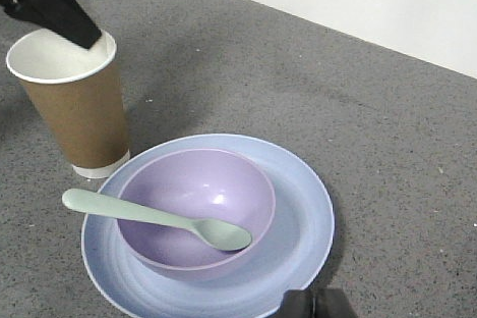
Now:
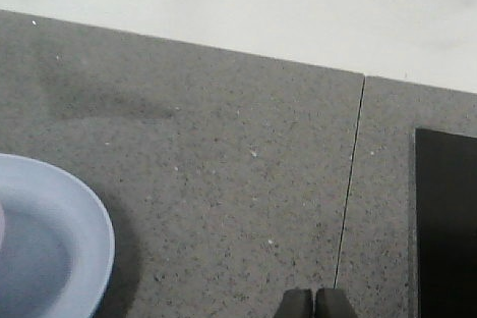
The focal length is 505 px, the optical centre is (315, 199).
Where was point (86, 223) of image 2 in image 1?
[314, 206]
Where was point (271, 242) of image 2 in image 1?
[442, 251]
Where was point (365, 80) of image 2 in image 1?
out of view
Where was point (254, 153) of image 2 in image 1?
[441, 170]
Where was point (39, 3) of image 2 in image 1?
[292, 4]
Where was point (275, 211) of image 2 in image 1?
[450, 225]
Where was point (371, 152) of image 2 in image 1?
out of view
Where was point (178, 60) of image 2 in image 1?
[392, 71]
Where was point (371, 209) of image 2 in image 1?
out of view
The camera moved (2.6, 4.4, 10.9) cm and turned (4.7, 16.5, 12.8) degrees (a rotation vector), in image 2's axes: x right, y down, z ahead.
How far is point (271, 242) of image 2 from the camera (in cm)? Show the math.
Match in image 1: (442, 251)
Lens distortion: small
With the camera's turn undone = (442, 251) rotated by (-4.7, -16.5, -12.8) degrees = (308, 278)
Shift in x = 308 − 271 = 37 px
Pixels from centre = 308 − 315 = -7 px
Depth = (focal length × move right − pixels from centre × move ahead) ÷ shift = (505 × 2.6 − (-7) × 10.9) ÷ 37 = (1313 − (-76.3)) ÷ 37 = 1389.3 ÷ 37 = 37.5 cm
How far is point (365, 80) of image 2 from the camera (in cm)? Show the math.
Match in image 1: out of view, so can't triangulate
Depth by eye ≈ 58.1 cm
